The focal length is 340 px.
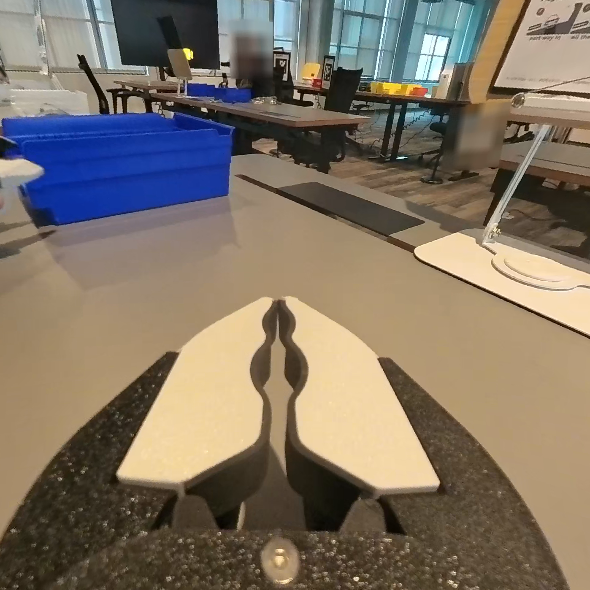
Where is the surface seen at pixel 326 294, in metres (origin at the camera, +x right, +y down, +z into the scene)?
(0.029, 0.002, 0.341)

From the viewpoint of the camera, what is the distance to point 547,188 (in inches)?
60.44

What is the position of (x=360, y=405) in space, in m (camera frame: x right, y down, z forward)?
(0.015, 0.026, 0.077)

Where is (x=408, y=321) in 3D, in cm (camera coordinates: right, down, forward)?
(10.1, 2.6, 31.3)

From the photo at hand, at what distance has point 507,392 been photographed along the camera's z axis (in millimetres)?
246

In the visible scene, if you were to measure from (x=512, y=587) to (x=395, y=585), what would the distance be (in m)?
0.019

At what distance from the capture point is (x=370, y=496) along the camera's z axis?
0.194 ft

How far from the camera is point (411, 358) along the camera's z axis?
0.271m

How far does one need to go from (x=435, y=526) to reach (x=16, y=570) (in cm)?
6.5

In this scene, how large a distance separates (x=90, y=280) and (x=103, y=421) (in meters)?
0.314

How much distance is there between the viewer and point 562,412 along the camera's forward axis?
234 millimetres

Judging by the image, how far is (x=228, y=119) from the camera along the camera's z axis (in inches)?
115.83

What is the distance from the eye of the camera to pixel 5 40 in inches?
197.97

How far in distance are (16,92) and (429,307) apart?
6.736 feet

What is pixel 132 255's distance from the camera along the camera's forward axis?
384mm

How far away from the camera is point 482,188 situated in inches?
155.93

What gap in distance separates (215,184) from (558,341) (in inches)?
19.36

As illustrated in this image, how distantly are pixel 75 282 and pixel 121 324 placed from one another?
93mm
